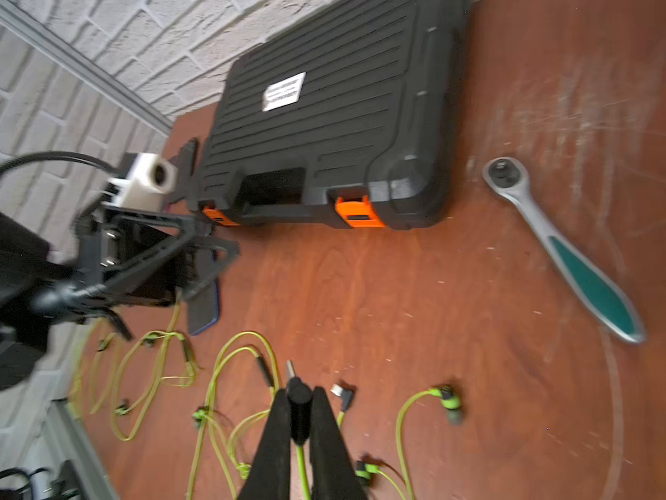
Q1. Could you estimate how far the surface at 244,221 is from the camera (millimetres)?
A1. 377

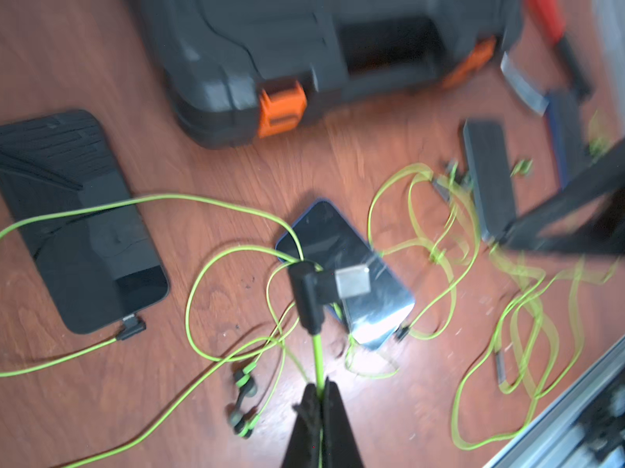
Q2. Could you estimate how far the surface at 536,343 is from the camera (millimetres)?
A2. 349

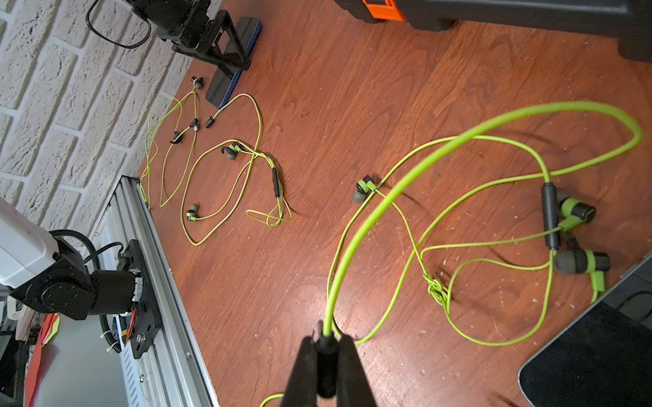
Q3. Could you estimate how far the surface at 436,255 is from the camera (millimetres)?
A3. 213

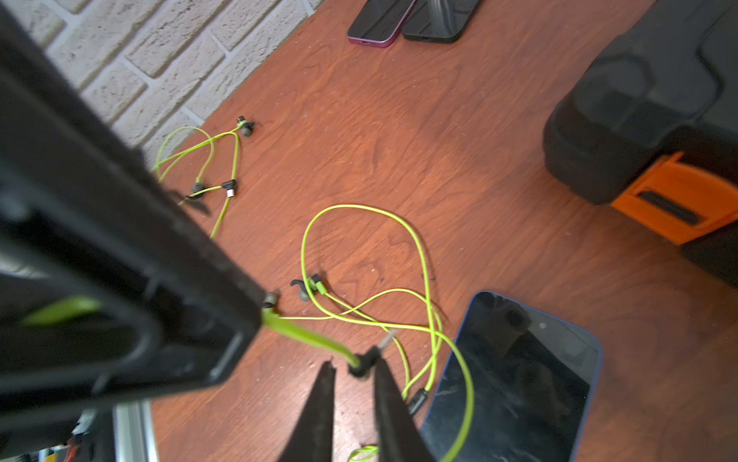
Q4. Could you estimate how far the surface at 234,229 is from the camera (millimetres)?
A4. 292

